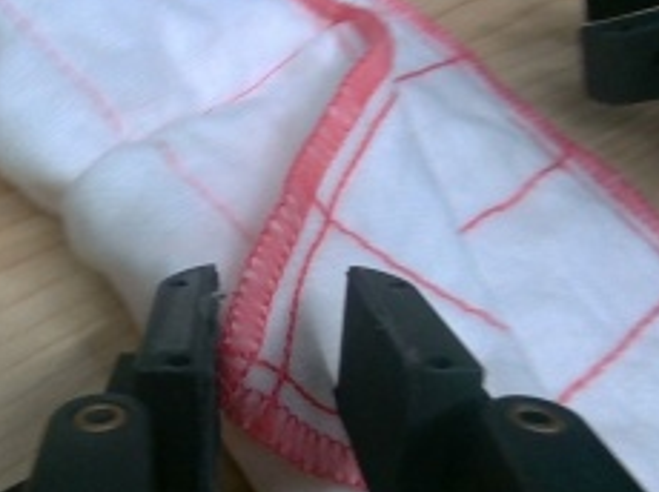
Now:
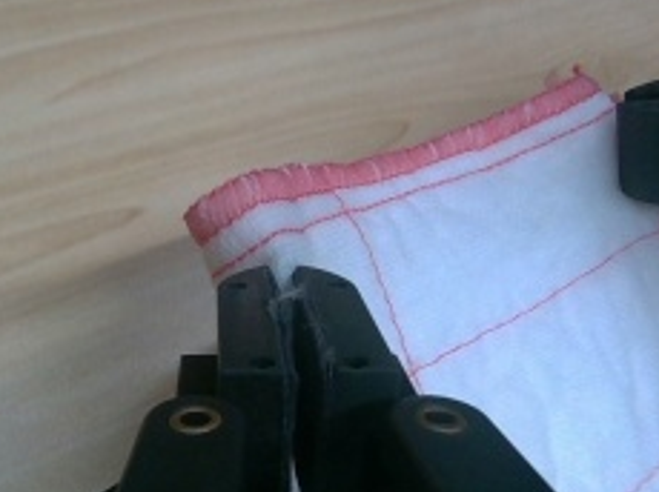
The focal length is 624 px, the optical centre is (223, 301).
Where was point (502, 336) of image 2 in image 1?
out of view
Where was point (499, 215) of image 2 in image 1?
out of view
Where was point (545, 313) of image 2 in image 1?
out of view
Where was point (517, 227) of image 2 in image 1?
out of view
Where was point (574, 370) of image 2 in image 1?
out of view
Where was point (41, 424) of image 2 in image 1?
out of view
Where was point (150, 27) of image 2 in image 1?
out of view
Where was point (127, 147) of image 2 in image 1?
out of view
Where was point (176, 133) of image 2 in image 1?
out of view
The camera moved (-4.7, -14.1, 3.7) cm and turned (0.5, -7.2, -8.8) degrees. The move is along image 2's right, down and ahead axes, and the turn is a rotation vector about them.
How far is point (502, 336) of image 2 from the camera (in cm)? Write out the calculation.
Match in image 1: out of view, so can't triangulate
Depth by eye: about 13.8 cm
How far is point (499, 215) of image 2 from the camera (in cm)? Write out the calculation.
Match in image 1: out of view, so can't triangulate
Depth by eye: about 13.9 cm
